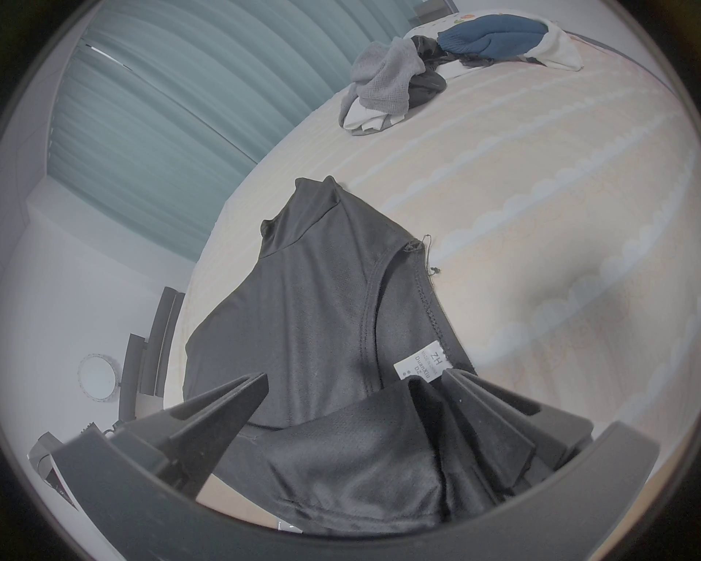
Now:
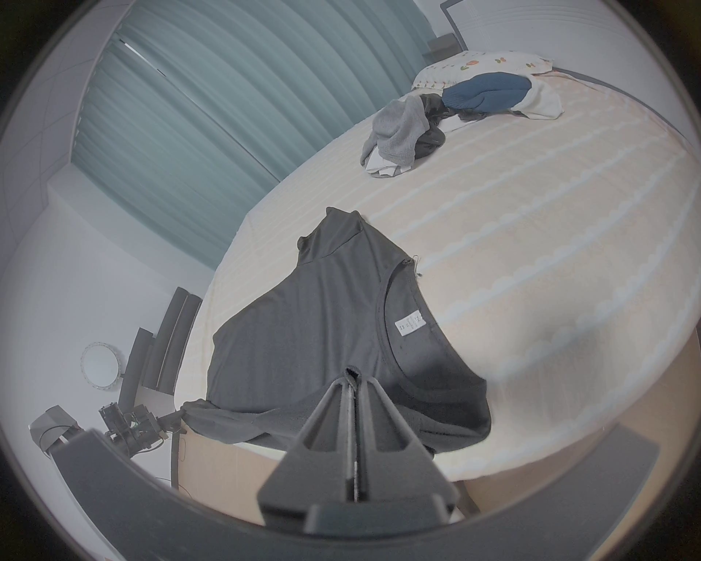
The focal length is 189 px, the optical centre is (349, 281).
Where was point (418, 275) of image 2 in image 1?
[434, 271]
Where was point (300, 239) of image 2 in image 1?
[263, 223]
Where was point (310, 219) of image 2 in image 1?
[279, 198]
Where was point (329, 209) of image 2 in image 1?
[298, 181]
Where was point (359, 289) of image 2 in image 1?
[334, 295]
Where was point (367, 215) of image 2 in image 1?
[347, 181]
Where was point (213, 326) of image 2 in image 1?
[187, 333]
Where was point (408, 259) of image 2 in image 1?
[414, 243]
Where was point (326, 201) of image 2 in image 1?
[297, 173]
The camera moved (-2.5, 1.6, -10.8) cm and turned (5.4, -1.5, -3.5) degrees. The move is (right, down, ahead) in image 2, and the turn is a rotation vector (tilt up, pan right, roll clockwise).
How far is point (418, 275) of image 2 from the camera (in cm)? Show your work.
Same point in image 1: (434, 271)
Lens distortion: small
Corrected for the turn = (434, 271) rotated by (-5.4, 1.5, 3.5) degrees = (440, 294)
Parallax in x = 440 - 418 = 22 px
Pixels from centre = 440 - 349 = 91 px
Depth = (focal length × move right - pixels from centre × move ahead) / parallax = (189 × (-2.5) - 91 × (-10.8)) / 22 = (-472.5 - (-982.8)) / 22 = 510.3 / 22 = 23.2 cm
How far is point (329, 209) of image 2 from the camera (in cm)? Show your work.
Same point in image 1: (298, 181)
Lens distortion: too large to triangulate
Estimated depth ≈ 44.2 cm
